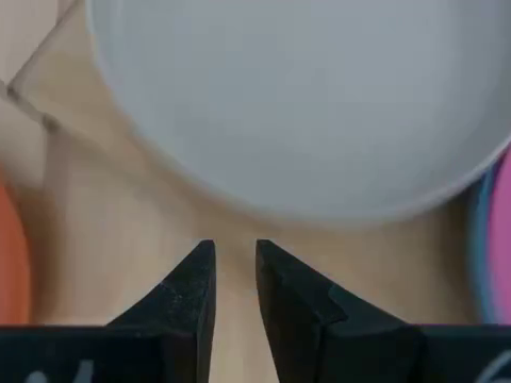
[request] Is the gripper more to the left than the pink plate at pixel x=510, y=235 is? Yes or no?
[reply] yes
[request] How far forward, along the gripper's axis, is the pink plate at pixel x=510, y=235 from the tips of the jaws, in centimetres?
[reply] ~2.8 cm
